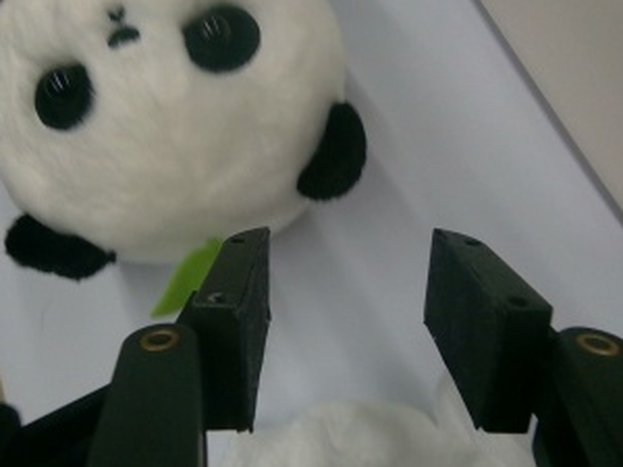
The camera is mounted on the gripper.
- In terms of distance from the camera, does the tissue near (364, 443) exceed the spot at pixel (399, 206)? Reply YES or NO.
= NO
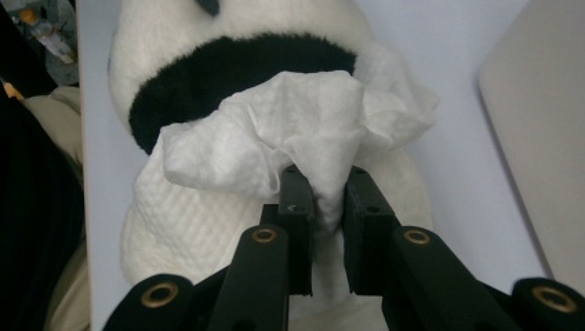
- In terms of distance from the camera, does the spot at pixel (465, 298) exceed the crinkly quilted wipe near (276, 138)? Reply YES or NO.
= NO
